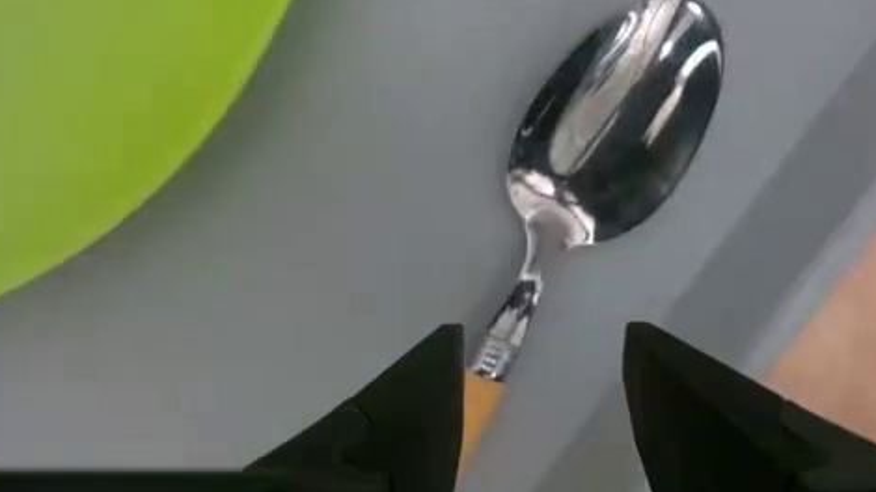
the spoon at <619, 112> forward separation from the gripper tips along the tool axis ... 5.4 centimetres.
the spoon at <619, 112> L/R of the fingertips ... Right.
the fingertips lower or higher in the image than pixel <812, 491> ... Higher.
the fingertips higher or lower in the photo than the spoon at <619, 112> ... Lower.
